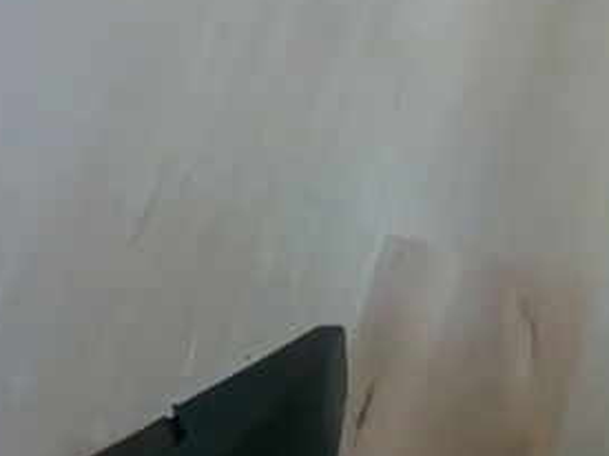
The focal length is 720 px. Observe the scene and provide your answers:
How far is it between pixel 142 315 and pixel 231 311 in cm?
1.5

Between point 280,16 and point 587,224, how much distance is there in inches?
2.85

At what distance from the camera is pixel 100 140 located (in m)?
0.136

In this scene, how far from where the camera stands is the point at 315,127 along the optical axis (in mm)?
138

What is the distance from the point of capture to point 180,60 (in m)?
0.138

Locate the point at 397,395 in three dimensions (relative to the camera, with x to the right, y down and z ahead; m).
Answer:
(0.017, 0.031, 0.132)

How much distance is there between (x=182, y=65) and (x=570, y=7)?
3.08 inches

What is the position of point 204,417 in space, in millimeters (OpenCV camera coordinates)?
(-10, 20, 78)

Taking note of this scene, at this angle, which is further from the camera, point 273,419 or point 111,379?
point 111,379

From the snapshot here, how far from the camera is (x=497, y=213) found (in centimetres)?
13.7

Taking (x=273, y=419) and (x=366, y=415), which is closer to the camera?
(x=273, y=419)

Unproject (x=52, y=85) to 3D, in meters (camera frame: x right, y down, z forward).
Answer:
(-0.042, -0.025, 0.137)

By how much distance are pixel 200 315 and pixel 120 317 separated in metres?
0.013

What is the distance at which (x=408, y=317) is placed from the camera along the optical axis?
134 mm

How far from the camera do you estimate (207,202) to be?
0.443 feet

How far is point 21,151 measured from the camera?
0.443 feet

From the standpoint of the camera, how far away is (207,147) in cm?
13.6

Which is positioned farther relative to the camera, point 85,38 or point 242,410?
point 85,38

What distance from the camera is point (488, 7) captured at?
0.142m

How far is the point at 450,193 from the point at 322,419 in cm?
6.0
